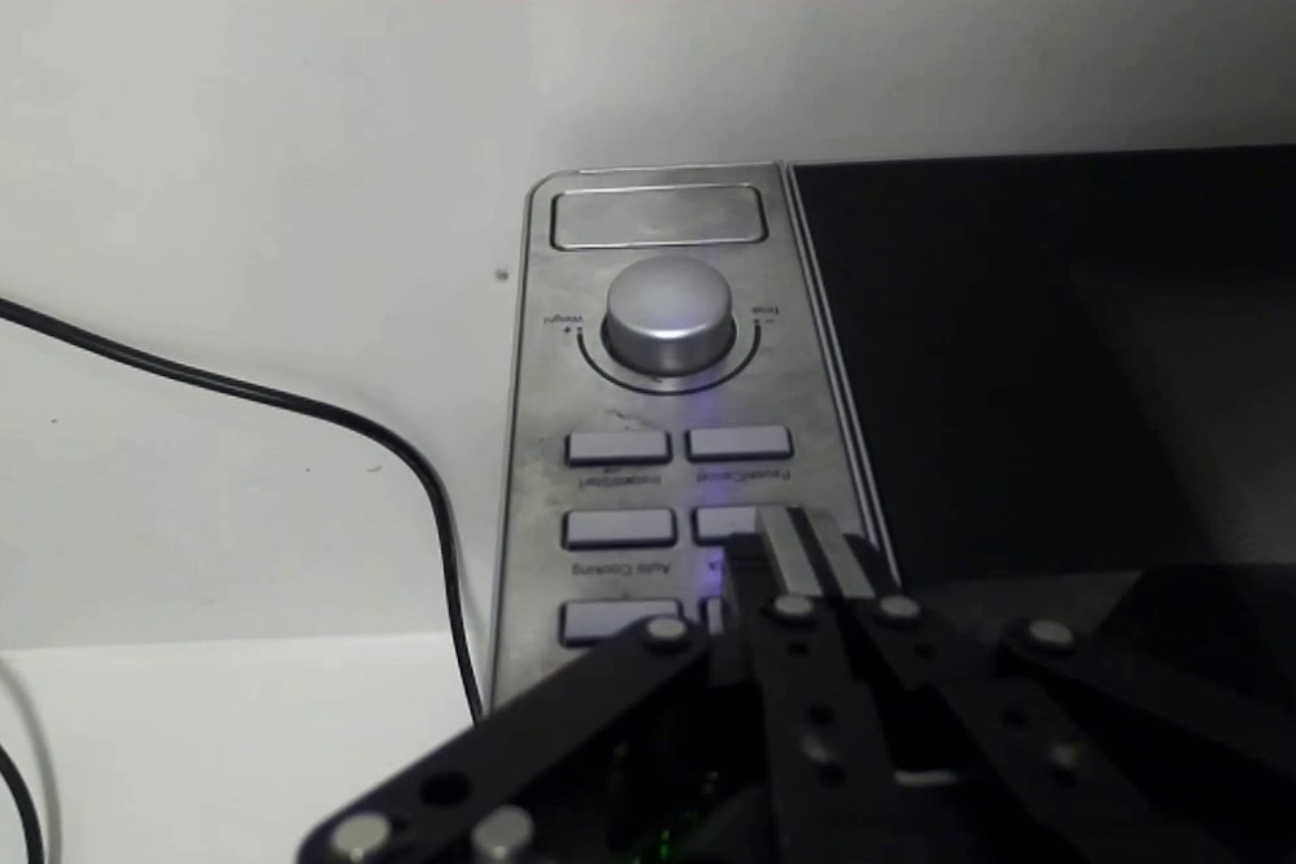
Tell me how wide the round silver knob is. Give it in cm. Reply in plain English. -> I'd put it at 3.0 centimeters.
Kindly provide the distance between the round silver knob at (671,312) and the Auto Cooking button at (619,529). Give it in cm. Reply in plain English. -> Approximately 5.8 centimeters.
Distance, the dark door at (1100,370) to the control panel at (544,420)? Give it in cm. Reply in plain English. -> Around 13.2 centimeters, point to point.
